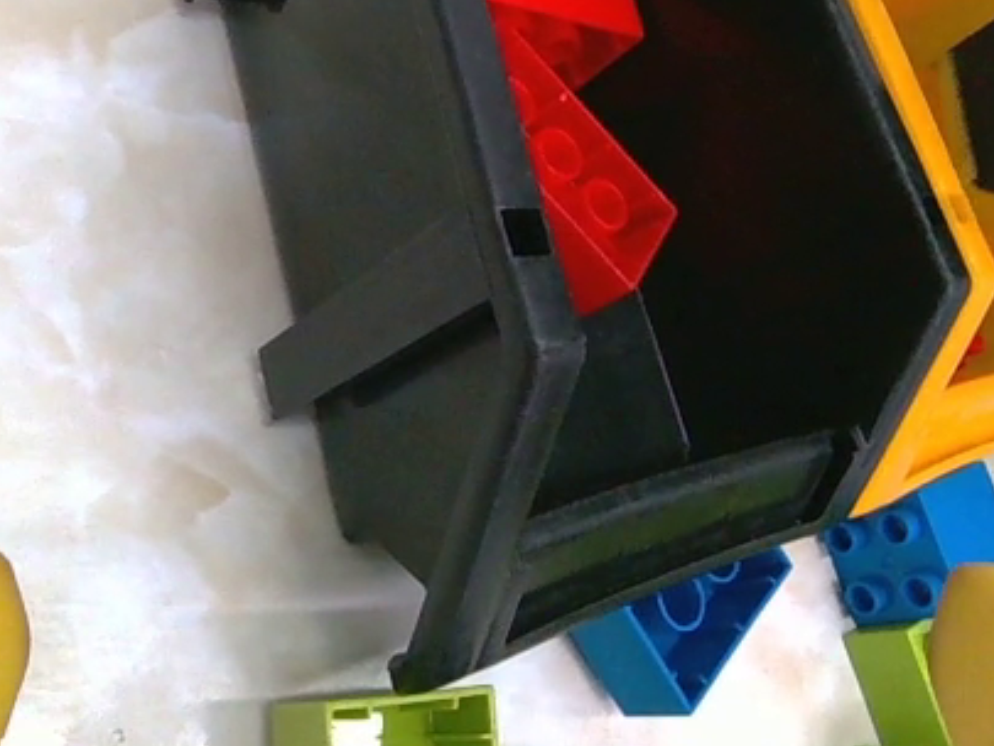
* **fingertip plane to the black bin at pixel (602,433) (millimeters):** 116
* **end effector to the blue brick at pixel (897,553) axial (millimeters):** 121
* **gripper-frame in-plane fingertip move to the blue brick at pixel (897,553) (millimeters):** 109 to the right, then 106 down
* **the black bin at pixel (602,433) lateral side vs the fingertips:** right
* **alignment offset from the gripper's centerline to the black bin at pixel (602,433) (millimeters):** 29 to the right, then 64 down
